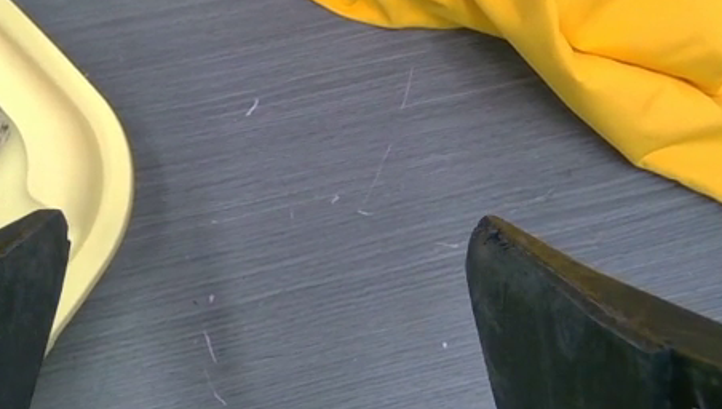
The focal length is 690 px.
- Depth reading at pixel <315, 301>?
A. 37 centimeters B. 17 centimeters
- A. 37 centimeters
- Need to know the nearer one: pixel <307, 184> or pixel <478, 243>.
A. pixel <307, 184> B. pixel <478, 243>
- B. pixel <478, 243>
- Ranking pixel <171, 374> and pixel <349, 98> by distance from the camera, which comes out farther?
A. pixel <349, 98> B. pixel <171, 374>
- A. pixel <349, 98>
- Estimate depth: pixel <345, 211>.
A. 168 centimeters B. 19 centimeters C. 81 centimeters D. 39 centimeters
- D. 39 centimeters
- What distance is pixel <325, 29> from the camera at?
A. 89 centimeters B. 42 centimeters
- B. 42 centimeters
